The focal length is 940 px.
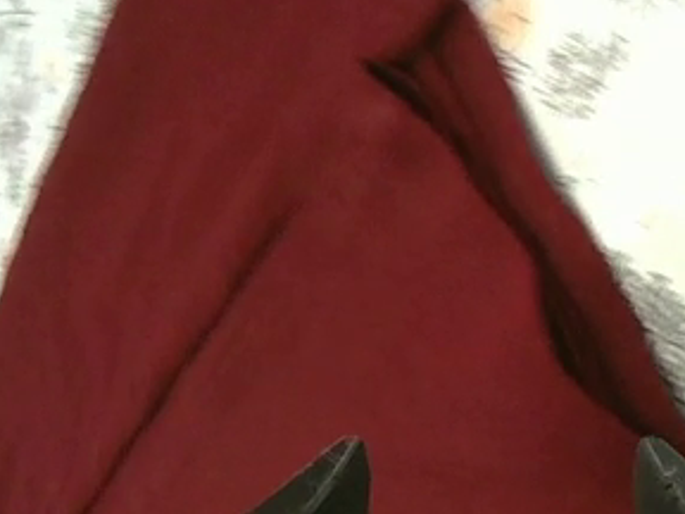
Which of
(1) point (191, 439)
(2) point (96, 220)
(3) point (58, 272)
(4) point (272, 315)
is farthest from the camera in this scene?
(3) point (58, 272)

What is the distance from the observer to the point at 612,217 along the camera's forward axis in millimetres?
175

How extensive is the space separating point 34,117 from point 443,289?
246 millimetres

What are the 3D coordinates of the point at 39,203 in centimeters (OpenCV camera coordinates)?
(-11.1, -1.9, 37.4)

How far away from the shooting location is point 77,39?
0.361 meters

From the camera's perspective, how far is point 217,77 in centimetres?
27.7

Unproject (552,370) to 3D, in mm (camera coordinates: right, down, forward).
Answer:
(41, 22, 177)

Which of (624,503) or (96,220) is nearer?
(624,503)

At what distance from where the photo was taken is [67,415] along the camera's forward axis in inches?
14.96

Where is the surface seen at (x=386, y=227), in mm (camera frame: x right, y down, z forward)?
(10, -7, 217)

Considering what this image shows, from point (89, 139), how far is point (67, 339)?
3.10 inches

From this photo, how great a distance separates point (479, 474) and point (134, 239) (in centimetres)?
16.5

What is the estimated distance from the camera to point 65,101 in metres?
0.372

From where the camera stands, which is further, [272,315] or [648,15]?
[272,315]

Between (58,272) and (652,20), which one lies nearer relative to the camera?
(652,20)

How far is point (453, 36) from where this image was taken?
0.665 ft

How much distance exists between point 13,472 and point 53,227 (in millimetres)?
131

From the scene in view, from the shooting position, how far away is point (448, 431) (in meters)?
0.207

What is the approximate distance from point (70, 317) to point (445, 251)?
0.676 feet

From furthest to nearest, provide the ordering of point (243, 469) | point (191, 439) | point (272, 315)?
point (191, 439)
point (243, 469)
point (272, 315)

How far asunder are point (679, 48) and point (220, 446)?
189 millimetres

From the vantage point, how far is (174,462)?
12.50 inches

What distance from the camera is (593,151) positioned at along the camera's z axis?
178 mm
